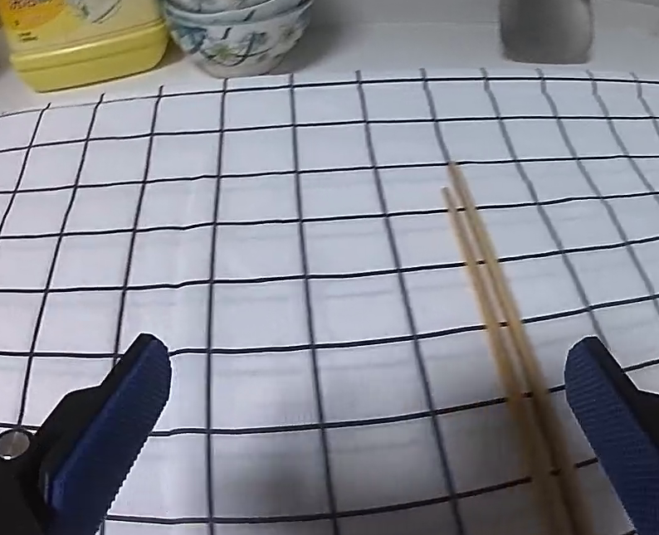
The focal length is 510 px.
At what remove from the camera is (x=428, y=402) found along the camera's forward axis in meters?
0.210

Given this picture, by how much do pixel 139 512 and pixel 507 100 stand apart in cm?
33.2

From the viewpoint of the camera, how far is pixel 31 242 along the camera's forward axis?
10.19 inches

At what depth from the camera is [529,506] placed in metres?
0.179

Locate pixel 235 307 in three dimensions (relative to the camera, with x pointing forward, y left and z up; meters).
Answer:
(0.239, 0.045, -0.019)

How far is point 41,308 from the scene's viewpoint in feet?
0.765

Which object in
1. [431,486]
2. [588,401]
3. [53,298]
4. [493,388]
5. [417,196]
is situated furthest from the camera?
[417,196]

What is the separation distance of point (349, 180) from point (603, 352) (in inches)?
8.39

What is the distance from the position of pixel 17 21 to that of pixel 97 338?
256 mm

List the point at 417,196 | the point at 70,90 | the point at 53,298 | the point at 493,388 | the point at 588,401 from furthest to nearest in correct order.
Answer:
the point at 70,90 > the point at 417,196 > the point at 53,298 > the point at 493,388 > the point at 588,401

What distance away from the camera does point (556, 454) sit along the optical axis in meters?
0.192

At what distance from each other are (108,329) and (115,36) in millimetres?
231

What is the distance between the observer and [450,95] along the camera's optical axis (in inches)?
12.99

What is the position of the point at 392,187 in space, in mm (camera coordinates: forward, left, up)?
(289, -36, 46)

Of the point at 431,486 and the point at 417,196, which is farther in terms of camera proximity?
the point at 417,196

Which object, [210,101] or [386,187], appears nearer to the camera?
[386,187]

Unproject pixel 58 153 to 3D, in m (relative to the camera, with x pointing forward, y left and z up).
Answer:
(0.298, 0.181, 0.069)

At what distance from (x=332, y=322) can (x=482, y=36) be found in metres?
0.335

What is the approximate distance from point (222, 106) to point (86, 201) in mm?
109

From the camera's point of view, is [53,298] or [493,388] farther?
[53,298]

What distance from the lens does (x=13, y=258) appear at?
252 millimetres

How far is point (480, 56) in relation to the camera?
1.302ft

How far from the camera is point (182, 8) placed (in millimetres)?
306
